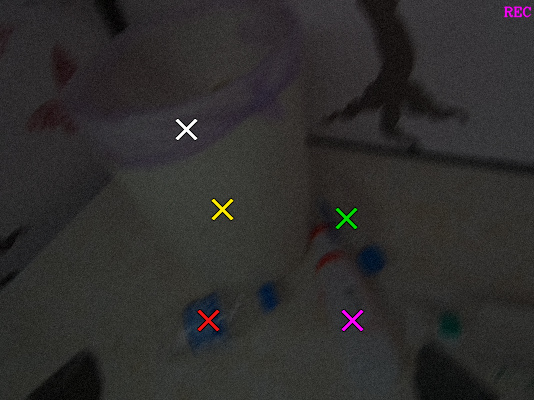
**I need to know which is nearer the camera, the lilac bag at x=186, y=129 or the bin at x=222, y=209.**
lilac bag

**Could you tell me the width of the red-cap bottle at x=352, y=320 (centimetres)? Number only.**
5.2

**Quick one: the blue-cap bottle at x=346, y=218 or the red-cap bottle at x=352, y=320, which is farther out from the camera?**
blue-cap bottle

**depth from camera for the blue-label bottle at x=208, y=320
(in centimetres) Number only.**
39.1

